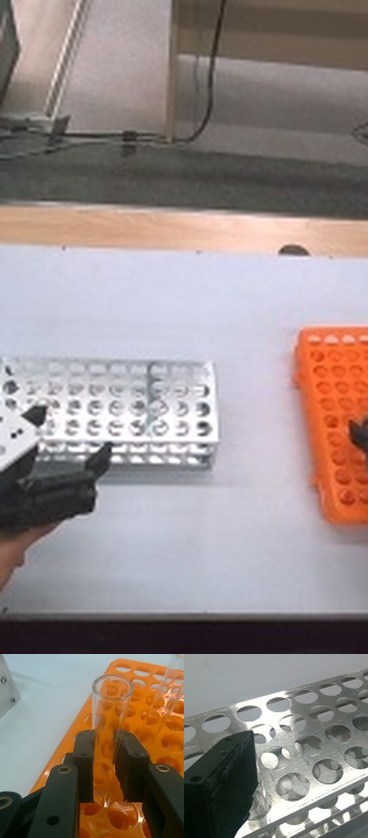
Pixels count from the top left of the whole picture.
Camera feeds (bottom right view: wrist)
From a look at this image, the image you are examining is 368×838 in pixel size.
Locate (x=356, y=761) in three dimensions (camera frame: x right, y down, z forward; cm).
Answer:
(5.1, 1.0, 15.3)

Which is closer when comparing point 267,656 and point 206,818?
point 206,818

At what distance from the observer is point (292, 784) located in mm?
147

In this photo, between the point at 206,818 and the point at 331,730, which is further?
the point at 331,730

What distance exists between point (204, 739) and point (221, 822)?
0.103m

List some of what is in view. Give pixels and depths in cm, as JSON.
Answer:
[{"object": "silver metal rack", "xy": [312, 724], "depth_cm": 17.5}]

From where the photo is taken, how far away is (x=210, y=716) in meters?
0.186

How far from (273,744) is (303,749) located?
2.0 centimetres

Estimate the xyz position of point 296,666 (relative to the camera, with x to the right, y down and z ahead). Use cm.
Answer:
(3.0, -11.5, 36.2)

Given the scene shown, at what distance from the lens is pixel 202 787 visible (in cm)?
6.9

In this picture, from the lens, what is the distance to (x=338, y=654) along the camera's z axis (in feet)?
1.253

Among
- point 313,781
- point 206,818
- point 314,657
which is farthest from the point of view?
point 314,657

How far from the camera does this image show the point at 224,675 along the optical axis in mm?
354

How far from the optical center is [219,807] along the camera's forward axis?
0.247 feet

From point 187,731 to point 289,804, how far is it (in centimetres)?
9.1

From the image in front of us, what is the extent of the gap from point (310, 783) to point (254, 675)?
0.243 meters

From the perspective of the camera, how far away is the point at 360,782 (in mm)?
146

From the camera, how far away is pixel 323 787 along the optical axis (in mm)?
142
